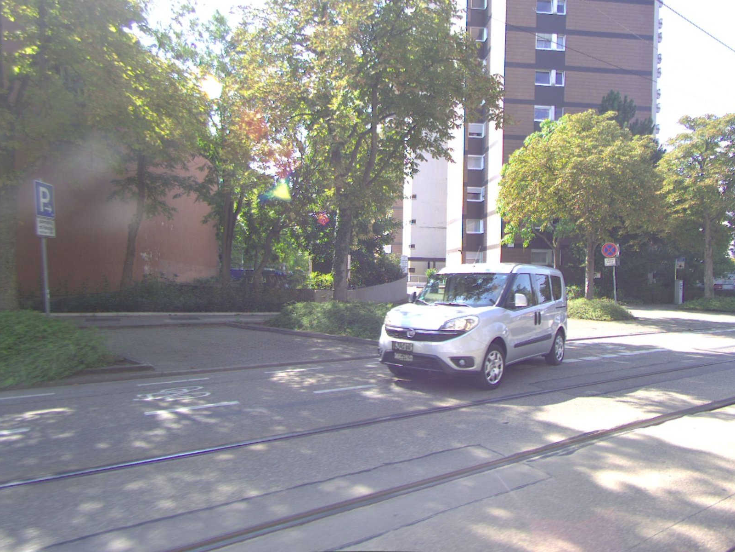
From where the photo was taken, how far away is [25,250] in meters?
15.6

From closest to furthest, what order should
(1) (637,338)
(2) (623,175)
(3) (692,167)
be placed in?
(1) (637,338), (2) (623,175), (3) (692,167)

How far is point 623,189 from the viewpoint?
2059cm

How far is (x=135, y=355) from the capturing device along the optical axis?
816cm

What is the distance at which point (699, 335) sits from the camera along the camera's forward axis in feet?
41.7

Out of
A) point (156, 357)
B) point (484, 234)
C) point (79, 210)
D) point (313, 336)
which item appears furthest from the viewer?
point (484, 234)

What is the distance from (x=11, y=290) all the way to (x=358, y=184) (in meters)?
8.23

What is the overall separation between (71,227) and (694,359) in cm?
2090

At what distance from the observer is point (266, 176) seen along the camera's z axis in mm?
19956

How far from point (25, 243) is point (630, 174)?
22.2m

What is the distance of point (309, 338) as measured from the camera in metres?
10.5

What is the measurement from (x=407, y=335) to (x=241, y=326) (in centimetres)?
750

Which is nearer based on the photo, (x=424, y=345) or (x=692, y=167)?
(x=424, y=345)

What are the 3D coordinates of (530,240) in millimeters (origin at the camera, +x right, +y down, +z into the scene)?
(13060, -2713, 36250)

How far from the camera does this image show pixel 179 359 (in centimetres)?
805

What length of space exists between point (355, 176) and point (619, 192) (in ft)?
45.9

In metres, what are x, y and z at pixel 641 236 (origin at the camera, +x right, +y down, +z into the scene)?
(16.61, -2.32, 27.38)

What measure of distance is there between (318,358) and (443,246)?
148ft

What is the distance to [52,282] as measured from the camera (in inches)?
673

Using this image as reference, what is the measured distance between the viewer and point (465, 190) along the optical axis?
45634mm

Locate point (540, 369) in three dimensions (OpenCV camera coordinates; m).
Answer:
(2.89, 1.49, 7.51)

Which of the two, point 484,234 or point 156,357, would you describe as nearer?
point 156,357
